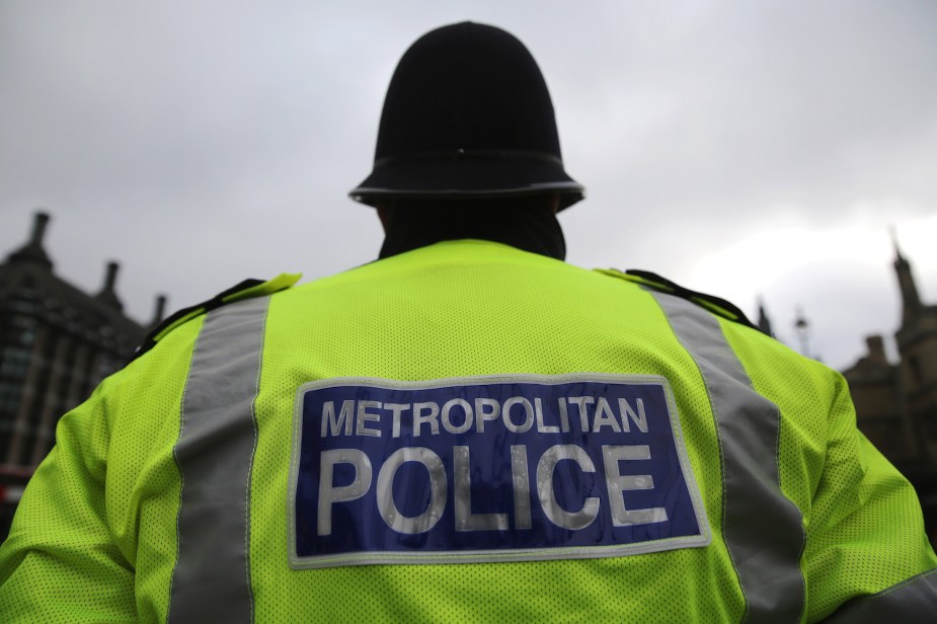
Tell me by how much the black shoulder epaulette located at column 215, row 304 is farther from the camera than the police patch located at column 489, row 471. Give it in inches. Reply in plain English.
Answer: My estimate is 5.5 inches.
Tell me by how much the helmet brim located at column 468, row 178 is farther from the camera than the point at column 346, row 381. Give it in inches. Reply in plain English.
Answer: My estimate is 10.0 inches.
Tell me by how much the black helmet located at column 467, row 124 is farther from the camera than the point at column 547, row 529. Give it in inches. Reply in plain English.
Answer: My estimate is 14.8 inches.
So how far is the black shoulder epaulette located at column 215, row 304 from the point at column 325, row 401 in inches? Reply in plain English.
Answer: About 7.0 inches apart.
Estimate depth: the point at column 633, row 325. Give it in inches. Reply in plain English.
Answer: Maybe 27.1 inches.
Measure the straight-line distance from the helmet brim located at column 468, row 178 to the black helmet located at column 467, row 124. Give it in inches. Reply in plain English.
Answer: Just about 4.1 inches.
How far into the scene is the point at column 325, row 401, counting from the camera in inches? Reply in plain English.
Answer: Looks like 24.6 inches.
